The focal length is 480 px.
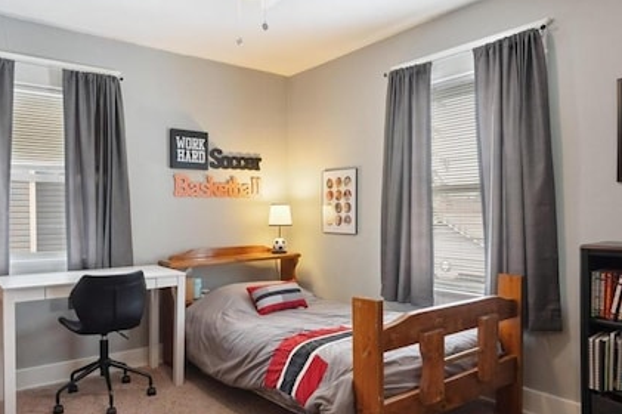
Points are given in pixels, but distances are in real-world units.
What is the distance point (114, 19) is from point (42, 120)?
2.94ft

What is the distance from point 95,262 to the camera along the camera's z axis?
3.58 metres

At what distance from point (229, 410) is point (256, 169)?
223cm

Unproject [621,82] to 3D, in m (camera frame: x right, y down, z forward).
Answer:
(1.60, -0.64, 2.46)

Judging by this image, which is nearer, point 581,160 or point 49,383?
point 581,160

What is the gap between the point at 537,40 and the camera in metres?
2.76

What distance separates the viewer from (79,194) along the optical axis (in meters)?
3.54

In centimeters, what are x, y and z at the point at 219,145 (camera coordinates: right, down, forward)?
(-82, -55, 432)

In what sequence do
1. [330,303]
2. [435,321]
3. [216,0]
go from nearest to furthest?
1. [435,321]
2. [216,0]
3. [330,303]

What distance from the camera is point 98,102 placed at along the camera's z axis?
12.0 feet

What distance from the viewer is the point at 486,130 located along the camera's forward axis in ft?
9.91

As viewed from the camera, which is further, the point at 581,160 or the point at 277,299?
the point at 277,299

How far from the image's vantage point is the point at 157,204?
13.0 ft

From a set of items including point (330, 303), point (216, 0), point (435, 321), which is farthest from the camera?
point (330, 303)

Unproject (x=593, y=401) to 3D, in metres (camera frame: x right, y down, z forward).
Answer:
(1.36, 0.94, 2.29)

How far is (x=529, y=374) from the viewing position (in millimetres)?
2846

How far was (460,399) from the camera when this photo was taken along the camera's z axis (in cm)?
244

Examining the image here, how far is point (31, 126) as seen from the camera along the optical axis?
3.47 meters

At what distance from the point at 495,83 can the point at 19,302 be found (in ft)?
11.0

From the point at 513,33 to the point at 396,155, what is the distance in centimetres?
111

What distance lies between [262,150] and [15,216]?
82.3 inches

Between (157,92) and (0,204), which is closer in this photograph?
(0,204)

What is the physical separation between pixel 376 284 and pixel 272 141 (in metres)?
1.74
